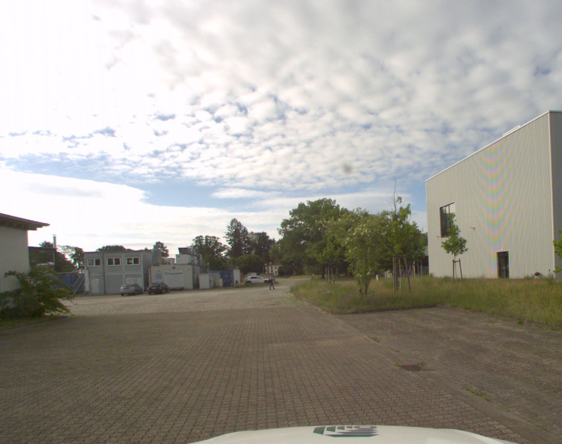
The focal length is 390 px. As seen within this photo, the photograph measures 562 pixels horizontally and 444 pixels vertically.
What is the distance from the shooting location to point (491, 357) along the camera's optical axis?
624 centimetres

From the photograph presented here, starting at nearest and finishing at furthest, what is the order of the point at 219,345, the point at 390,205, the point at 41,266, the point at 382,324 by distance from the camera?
the point at 219,345
the point at 382,324
the point at 390,205
the point at 41,266

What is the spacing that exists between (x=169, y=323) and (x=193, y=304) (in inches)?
396

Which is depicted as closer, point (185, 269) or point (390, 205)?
point (390, 205)

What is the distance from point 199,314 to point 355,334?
9152 millimetres

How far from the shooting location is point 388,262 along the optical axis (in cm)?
2082

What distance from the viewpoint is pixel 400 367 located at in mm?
6246

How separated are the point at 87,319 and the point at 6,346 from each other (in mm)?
6838

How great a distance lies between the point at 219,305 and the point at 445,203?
37.8 meters

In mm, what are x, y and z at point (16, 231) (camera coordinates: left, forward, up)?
(10853, 18335, -548)

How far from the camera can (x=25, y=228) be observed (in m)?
18.7

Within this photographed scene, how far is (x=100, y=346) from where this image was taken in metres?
10.0

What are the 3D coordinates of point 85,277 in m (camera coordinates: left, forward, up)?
(25.92, 56.79, -7.78)

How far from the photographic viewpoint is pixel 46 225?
1949 centimetres

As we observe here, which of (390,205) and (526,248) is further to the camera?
(526,248)

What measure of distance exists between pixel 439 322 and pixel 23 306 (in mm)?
15930

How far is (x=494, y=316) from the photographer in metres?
10.5

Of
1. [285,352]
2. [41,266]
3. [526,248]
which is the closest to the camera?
[285,352]

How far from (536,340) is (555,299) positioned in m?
6.68

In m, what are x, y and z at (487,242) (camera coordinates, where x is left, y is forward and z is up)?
(-22.79, 39.83, -2.06)

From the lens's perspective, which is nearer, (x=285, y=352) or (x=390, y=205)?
(x=285, y=352)

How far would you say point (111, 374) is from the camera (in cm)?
701

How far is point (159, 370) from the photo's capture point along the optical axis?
23.6ft
